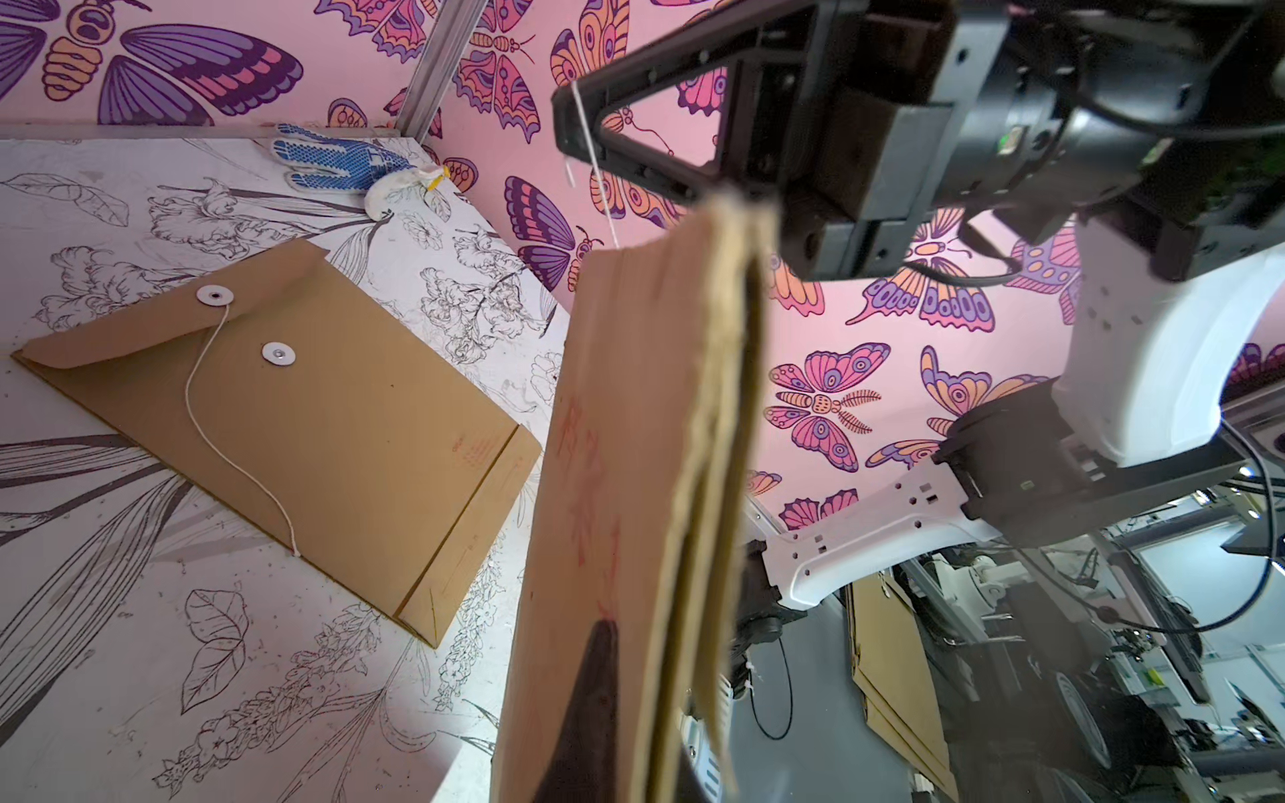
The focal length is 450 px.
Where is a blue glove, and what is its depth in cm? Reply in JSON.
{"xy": [341, 165], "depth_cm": 56.4}
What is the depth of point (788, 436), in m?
0.757
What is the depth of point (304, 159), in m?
0.528
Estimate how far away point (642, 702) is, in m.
0.068
